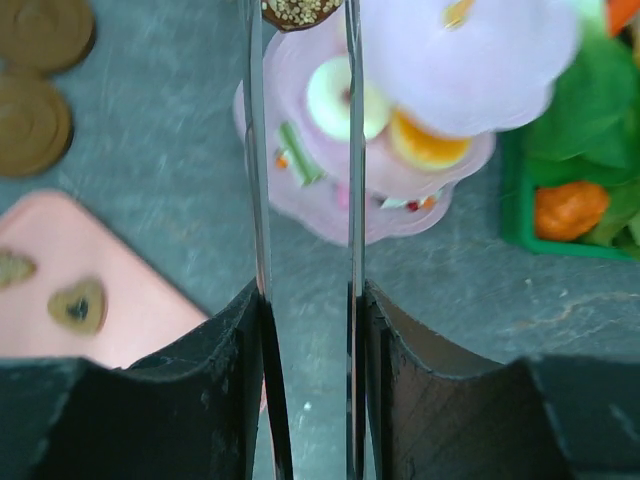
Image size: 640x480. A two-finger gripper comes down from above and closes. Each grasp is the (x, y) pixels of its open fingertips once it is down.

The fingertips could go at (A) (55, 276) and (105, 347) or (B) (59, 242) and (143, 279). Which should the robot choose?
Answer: A

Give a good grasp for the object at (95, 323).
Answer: [[37, 329], [124, 284]]

